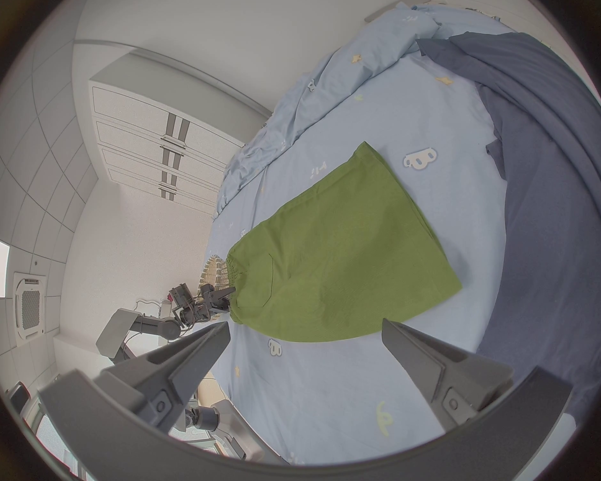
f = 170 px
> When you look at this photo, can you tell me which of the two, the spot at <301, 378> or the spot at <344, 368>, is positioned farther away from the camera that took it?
The spot at <301, 378>.
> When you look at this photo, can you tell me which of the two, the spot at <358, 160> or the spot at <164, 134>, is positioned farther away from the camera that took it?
The spot at <164, 134>.
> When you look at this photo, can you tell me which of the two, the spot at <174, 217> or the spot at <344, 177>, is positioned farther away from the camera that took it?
The spot at <174, 217>.
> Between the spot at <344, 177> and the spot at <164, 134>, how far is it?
Approximately 62.9 inches.
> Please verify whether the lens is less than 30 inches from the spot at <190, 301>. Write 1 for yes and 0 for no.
1
